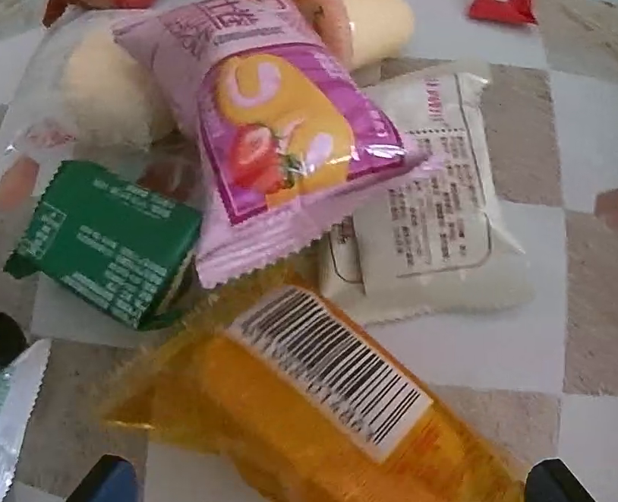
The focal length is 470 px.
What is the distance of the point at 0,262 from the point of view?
0.179 m

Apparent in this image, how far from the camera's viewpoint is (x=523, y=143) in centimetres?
14.9

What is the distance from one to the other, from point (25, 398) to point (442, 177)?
0.161 m

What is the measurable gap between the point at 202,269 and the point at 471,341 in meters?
0.082

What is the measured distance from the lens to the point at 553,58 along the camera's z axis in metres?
0.159

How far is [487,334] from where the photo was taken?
13.2 centimetres

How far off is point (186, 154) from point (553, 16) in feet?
0.544

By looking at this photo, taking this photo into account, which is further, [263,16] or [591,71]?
[591,71]

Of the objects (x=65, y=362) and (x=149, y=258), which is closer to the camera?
(x=149, y=258)

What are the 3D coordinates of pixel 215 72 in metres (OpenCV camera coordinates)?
(-0.023, -0.045, 0.108)

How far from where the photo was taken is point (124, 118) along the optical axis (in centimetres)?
15.0

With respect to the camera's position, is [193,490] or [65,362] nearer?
[193,490]

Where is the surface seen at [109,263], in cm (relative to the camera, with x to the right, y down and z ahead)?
(-6.1, 0.2, 13.5)

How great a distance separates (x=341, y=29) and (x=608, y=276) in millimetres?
116

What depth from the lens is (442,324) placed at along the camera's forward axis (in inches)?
5.33

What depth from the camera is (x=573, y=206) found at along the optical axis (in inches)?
5.46

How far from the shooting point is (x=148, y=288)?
0.130 meters

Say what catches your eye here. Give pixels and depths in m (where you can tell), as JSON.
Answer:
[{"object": "dark green pack", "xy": [107, 244], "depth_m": 0.137}, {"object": "pink pack", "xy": [282, 130], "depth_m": 0.103}, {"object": "orange snack pack", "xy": [342, 434]}]
